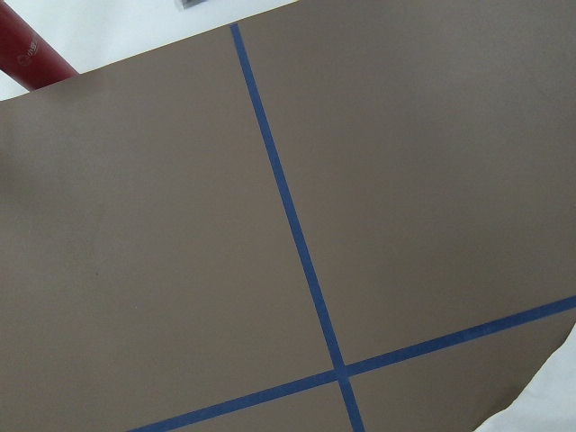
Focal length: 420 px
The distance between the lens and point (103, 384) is 40 cm.
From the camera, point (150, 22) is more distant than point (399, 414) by 19 cm.
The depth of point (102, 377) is 40 cm.
